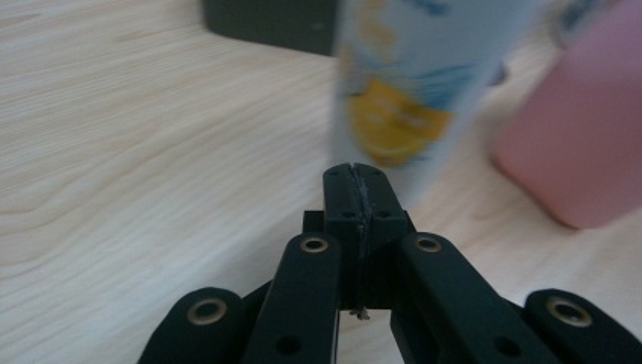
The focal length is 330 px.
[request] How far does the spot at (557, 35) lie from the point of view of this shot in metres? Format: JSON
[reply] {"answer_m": 0.258}
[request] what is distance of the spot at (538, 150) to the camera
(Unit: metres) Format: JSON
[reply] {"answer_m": 0.156}
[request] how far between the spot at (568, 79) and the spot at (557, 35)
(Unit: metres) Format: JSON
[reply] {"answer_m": 0.170}
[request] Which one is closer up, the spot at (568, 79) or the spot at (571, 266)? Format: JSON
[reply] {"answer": "spot at (568, 79)"}
